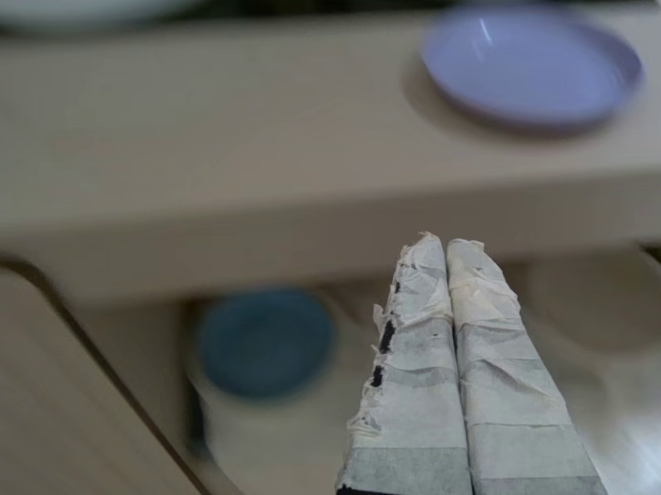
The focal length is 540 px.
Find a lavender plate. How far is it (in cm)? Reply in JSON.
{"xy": [526, 64], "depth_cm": 51.1}
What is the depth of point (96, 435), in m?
0.579
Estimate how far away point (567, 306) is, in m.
0.856
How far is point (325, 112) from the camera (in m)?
0.458
